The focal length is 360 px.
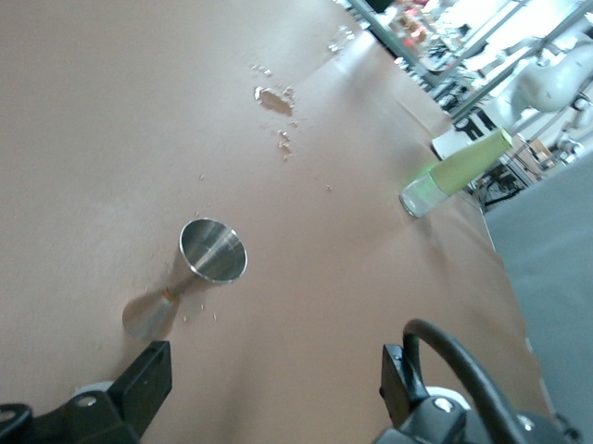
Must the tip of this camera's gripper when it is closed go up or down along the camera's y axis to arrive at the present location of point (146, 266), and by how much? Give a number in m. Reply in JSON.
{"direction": "up", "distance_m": 0.025}

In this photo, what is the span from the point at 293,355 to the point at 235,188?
21.7 centimetres

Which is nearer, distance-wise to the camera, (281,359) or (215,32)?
(281,359)

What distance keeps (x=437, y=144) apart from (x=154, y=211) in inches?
42.13

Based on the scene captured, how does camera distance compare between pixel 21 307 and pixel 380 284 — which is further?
pixel 380 284

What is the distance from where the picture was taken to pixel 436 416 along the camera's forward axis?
0.10m

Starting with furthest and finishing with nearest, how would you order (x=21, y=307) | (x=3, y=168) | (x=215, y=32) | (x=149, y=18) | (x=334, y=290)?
(x=215, y=32)
(x=149, y=18)
(x=334, y=290)
(x=3, y=168)
(x=21, y=307)

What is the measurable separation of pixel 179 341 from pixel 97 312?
0.07m

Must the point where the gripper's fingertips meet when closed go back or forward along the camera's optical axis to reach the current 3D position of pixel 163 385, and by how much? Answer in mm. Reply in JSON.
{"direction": "back", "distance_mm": 21}

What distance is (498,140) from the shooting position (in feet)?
2.16

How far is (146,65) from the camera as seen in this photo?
0.48 m

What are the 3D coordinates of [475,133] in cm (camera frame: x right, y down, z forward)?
(55.6, -29.1, 112.4)

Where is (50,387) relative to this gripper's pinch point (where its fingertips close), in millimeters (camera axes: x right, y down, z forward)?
(-153, 44, 69)

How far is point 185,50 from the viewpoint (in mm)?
563

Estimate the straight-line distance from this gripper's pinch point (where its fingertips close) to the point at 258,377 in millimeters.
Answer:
189

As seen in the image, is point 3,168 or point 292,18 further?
point 292,18

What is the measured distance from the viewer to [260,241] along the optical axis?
0.44 meters

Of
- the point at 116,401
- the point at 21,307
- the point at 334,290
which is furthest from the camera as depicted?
the point at 334,290

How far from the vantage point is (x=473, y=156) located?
0.68 meters

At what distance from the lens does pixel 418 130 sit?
4.006 ft

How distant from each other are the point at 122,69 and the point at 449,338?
48.8 cm

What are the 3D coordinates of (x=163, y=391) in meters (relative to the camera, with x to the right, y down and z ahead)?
(-0.055, 0.067, 0.144)

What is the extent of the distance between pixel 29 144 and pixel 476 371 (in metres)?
0.38

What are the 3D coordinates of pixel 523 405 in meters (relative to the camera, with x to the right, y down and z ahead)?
(0.393, 0.316, 0.625)

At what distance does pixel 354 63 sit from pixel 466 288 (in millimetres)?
809

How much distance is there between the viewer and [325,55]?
3.359ft

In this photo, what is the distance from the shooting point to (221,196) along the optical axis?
1.431ft
